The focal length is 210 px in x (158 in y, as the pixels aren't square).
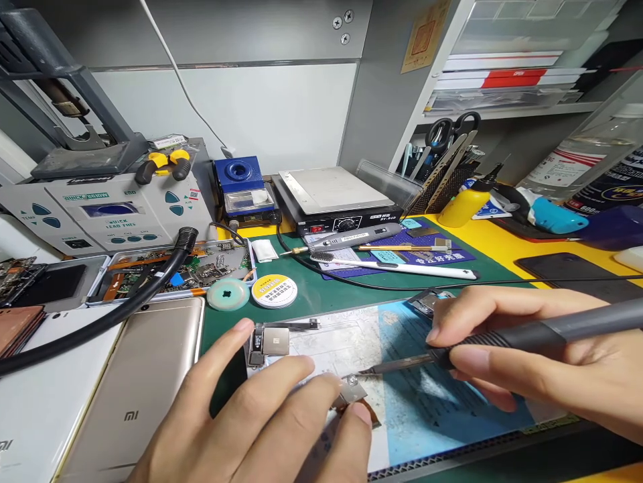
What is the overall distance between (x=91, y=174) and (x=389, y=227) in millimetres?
357

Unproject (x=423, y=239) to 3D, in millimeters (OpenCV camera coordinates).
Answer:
(140, -4, 343)

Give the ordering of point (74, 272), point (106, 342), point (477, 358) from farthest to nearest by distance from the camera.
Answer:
point (74, 272) → point (106, 342) → point (477, 358)

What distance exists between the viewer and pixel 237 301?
8.27 inches

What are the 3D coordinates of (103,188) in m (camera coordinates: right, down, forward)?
(-0.218, -0.071, 0.176)

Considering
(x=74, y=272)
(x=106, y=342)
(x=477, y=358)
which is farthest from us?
(x=74, y=272)

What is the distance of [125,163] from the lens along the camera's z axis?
0.630ft

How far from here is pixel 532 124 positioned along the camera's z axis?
0.521m

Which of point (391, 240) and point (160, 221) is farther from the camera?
point (391, 240)

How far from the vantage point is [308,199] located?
1.051 feet

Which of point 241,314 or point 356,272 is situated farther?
point 356,272

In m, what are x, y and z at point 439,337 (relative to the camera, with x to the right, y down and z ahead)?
(0.060, 0.068, 0.130)

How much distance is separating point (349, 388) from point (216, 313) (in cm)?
14.6

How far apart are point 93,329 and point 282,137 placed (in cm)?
69.8

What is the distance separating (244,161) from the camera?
12.28 inches

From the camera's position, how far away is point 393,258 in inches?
11.77

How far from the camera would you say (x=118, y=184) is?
0.179 meters

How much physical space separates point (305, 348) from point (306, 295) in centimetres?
8.4

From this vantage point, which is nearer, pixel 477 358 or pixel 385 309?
pixel 477 358

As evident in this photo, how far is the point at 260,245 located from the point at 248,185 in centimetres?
13.8

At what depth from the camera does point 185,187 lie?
0.673ft

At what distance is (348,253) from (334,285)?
66 mm

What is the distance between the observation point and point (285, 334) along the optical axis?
0.158 m
